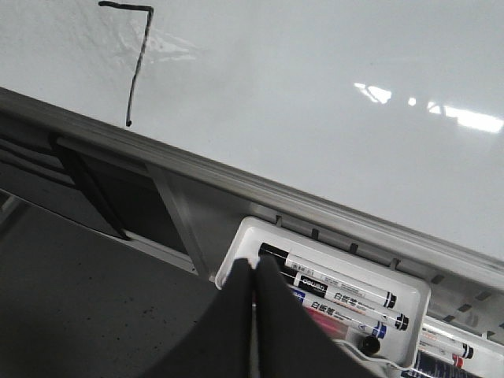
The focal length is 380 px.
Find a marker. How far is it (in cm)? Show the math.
Location: (361, 289)
Endpoints: (260, 249), (395, 302)
Apparent span = √((395 − 260)² + (302 − 249)²) = 145 px
Physical span ≈ 14.2 cm
Distance from the camera = focal length × physical span / apparent span = 380 × 14.2 / 145 = 37.2 cm
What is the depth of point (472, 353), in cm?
42.5
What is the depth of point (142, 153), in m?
0.307
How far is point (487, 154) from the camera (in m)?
0.223
